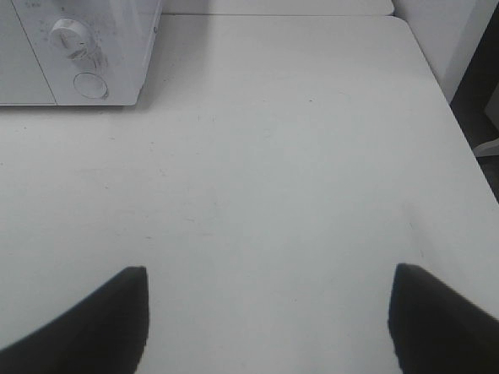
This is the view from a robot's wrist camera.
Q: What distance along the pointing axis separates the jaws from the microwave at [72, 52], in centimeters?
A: 35.6 cm
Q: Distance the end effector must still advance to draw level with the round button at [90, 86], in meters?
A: 0.397 m
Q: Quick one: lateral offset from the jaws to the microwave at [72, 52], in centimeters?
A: left by 19.4 cm
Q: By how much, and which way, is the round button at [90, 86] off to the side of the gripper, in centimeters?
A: left by 19.7 cm
